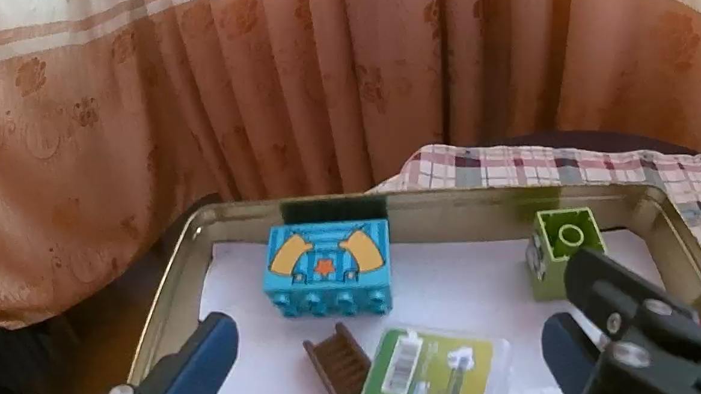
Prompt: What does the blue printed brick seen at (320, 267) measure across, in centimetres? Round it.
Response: Just about 6 centimetres.

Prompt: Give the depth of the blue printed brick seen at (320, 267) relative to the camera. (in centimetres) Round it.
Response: Approximately 17 centimetres.

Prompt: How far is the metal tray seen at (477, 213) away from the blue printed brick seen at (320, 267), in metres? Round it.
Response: Approximately 0.09 metres.

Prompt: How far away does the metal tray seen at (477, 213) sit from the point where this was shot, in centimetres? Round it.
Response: I'd say 20 centimetres.

